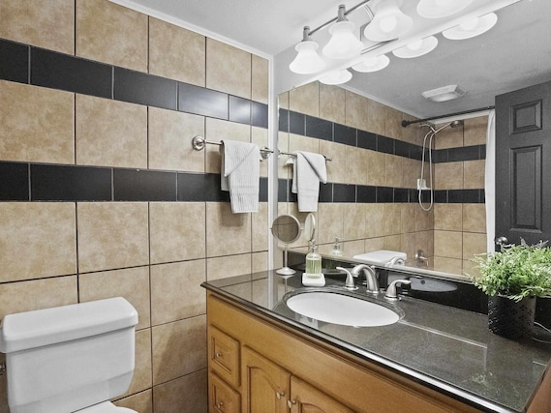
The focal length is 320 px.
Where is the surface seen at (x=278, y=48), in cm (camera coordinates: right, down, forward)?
(2, -90, 183)

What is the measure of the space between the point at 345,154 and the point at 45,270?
142 centimetres

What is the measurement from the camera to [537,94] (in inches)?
41.2

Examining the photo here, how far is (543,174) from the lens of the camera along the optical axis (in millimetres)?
1024

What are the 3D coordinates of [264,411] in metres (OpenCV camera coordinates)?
(-0.04, 0.76, 1.19)

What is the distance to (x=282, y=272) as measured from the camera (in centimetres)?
175

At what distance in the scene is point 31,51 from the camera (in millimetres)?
1167

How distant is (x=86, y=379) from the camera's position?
3.68ft

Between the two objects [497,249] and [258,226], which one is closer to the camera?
[497,249]

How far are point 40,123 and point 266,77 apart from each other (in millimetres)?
1192

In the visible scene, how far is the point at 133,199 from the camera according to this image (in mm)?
1404

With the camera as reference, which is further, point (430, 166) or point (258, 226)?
point (258, 226)

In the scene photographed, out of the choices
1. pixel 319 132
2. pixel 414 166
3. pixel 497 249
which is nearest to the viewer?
pixel 497 249

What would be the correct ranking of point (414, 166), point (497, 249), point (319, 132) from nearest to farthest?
point (497, 249)
point (414, 166)
point (319, 132)

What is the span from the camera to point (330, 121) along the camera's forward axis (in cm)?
170

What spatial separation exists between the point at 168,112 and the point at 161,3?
1.52ft

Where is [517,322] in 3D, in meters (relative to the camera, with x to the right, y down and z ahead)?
(0.68, 0.33, 0.93)

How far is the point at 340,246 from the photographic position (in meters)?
1.68

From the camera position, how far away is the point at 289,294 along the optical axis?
139 centimetres

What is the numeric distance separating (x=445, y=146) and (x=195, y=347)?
4.84ft

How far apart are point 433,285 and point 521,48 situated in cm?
88

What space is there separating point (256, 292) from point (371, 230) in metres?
0.62

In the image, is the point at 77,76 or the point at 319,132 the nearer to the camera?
the point at 77,76
